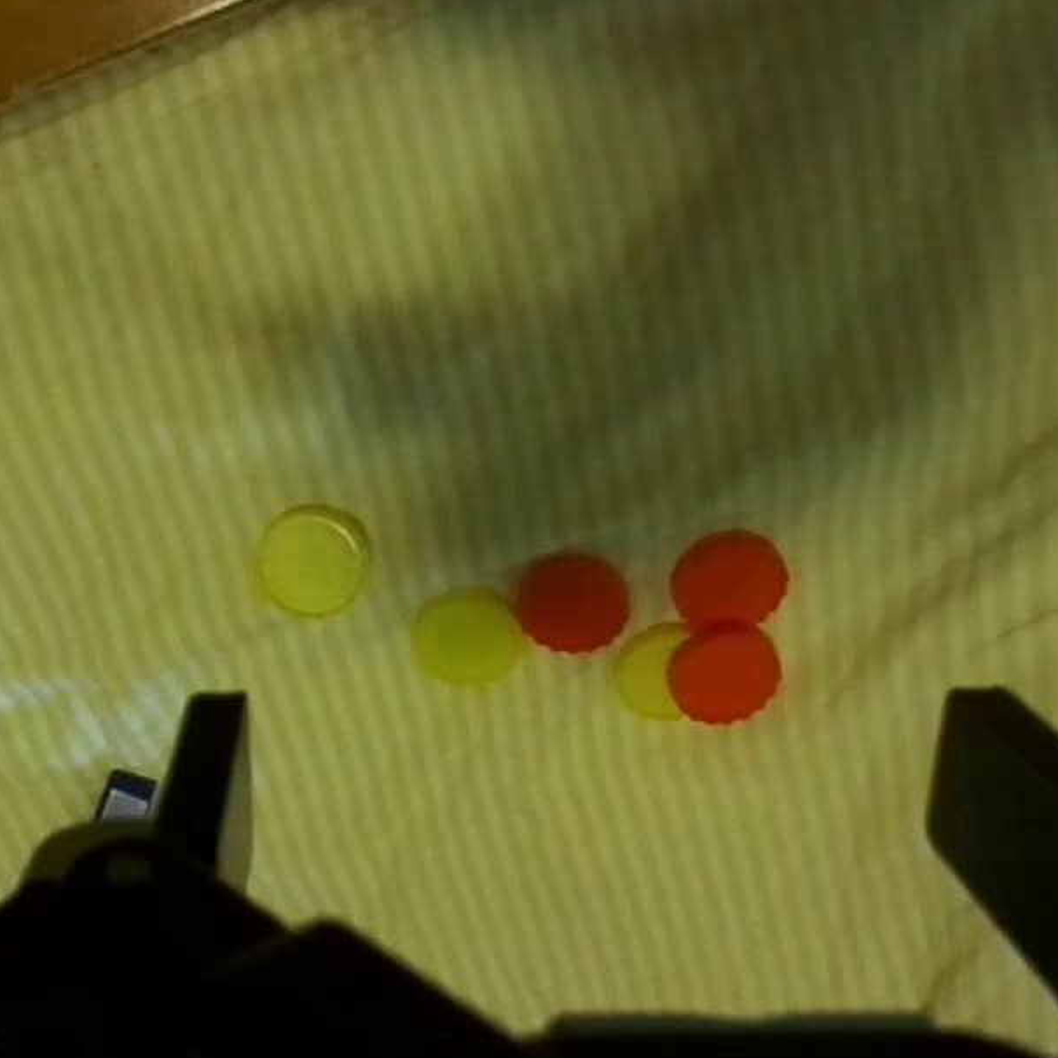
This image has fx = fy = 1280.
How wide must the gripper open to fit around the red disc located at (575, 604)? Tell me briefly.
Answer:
My estimate is 0.032 m.
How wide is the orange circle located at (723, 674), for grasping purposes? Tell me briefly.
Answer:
Best guess: 0.032 m.
